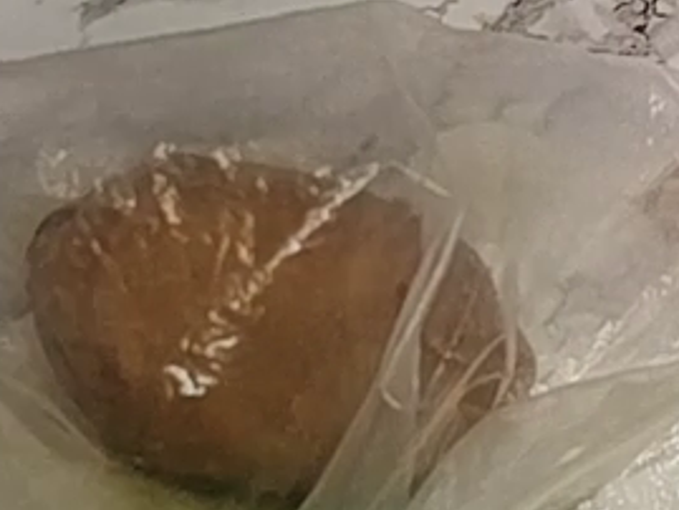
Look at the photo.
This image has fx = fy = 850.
distance from camera to the point at x=135, y=54: 194 mm.
the point at x=559, y=231 camera depth: 204 mm.
depth to the point at x=652, y=77: 234 mm.
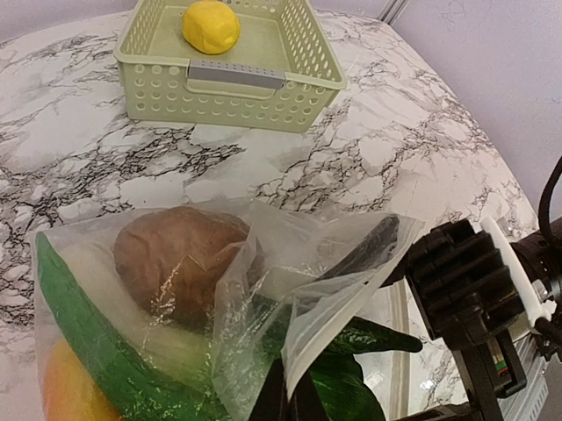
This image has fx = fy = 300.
distance from camera to the point at x=356, y=32: 525 mm.
the point at x=306, y=39 camera depth: 325 mm.
depth to the point at x=488, y=76: 515 mm.
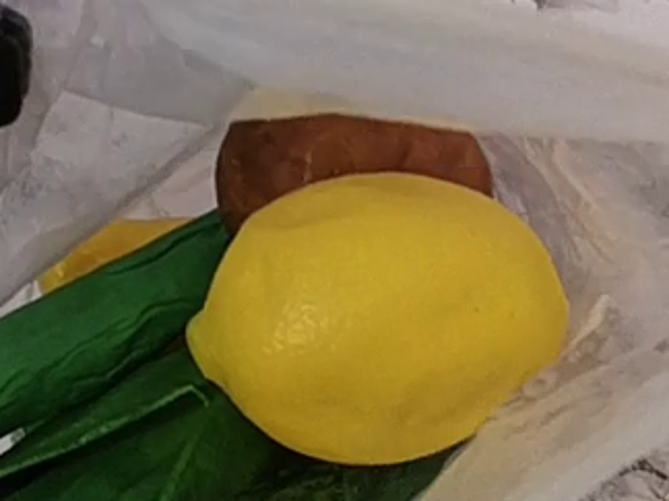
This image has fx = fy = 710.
distance from camera to the point at x=321, y=165: 168 mm.
the point at x=149, y=473 camera depth: 145 mm.
depth to the point at x=44, y=469: 144 mm.
